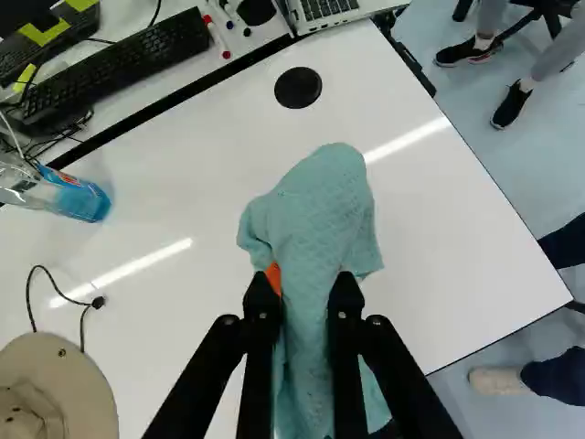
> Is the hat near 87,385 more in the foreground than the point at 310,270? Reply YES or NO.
NO
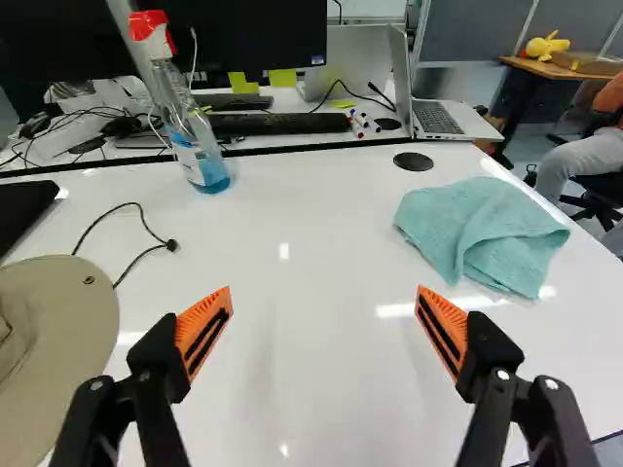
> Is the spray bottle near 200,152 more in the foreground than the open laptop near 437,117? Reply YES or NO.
YES
